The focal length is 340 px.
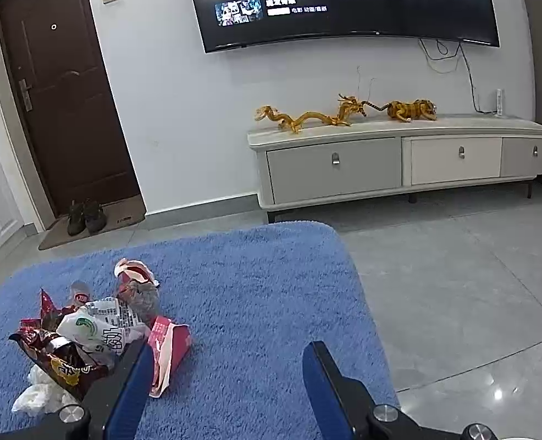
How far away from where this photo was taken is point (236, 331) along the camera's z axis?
310mm

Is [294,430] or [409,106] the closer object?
[294,430]

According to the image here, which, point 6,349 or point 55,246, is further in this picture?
point 55,246

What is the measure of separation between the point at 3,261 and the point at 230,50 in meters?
1.85

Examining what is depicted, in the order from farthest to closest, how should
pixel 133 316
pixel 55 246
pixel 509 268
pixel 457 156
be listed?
pixel 55 246 → pixel 457 156 → pixel 509 268 → pixel 133 316

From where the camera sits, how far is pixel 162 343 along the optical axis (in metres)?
0.26

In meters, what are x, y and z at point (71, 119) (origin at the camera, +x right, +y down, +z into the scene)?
(-1.327, -0.737, 1.958)

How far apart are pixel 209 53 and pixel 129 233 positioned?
40.60 inches

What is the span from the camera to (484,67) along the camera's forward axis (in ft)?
4.83

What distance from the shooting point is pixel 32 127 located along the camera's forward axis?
192.8 cm

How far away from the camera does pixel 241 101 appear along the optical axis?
1.48 meters

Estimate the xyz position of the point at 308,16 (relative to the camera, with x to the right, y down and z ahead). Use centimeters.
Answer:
(18.5, -88.6, 127.3)

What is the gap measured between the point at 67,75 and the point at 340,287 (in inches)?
90.81

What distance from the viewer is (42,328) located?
0.25m

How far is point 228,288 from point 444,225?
130.4 cm

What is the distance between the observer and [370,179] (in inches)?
54.86

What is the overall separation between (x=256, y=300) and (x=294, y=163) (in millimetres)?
1035

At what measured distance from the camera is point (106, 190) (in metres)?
2.19

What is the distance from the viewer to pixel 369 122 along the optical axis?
144.8 centimetres

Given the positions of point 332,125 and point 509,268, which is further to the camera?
point 332,125

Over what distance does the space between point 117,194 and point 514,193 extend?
2.57 m

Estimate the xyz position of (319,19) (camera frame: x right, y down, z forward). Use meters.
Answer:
(0.235, -0.879, 1.282)

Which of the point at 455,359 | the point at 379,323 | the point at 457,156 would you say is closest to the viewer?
the point at 455,359
